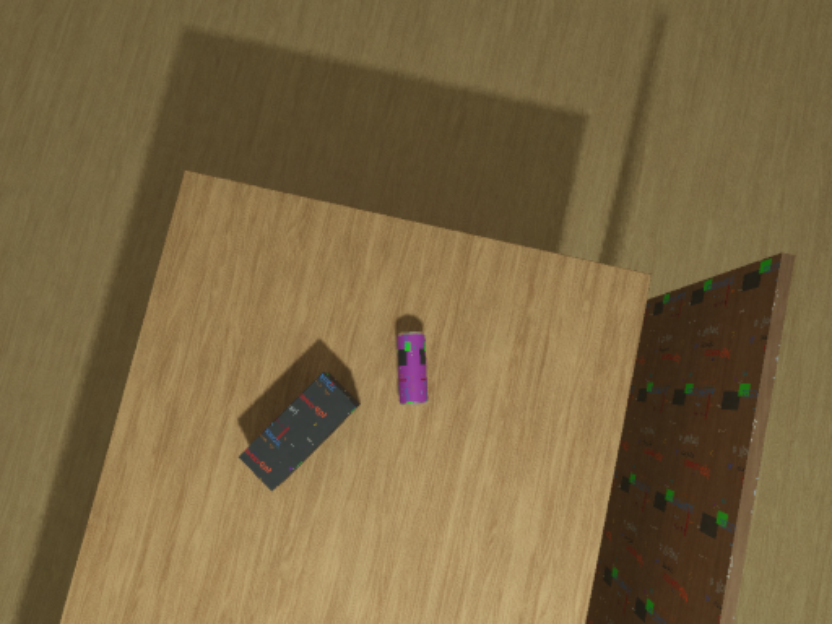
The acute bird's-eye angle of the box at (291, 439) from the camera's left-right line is 45°.
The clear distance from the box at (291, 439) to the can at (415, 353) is 7.4 cm.
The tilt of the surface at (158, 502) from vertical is 90°.
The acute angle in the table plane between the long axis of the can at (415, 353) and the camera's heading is 3°.
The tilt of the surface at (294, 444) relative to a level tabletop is 0°.
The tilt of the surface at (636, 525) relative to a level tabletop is 90°.
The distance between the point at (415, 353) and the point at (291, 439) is 26.6 cm.
